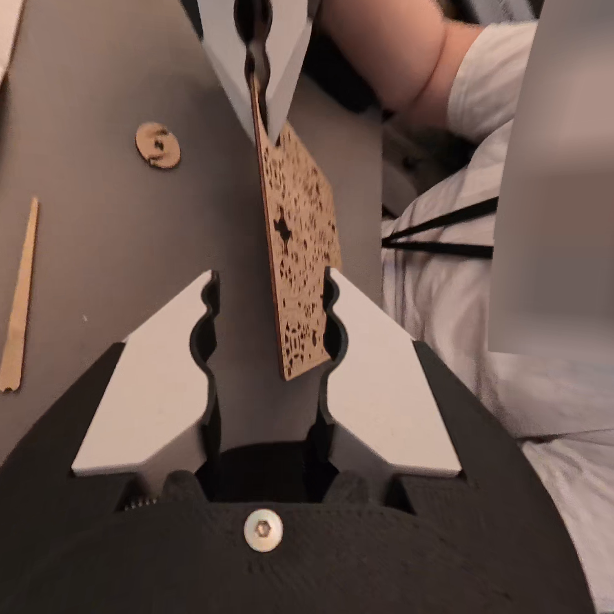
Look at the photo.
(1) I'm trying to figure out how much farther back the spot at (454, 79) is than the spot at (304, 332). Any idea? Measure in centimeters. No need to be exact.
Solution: about 18 centimeters
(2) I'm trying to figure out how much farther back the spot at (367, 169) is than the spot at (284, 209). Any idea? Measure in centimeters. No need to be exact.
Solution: about 20 centimeters
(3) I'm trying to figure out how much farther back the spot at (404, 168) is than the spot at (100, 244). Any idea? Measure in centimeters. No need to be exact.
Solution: about 172 centimeters
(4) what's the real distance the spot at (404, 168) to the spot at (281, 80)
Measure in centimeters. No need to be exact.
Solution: about 194 centimeters
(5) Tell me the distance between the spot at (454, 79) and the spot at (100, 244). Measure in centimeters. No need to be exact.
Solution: about 41 centimeters
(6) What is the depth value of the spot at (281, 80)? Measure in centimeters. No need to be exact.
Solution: about 17 centimeters
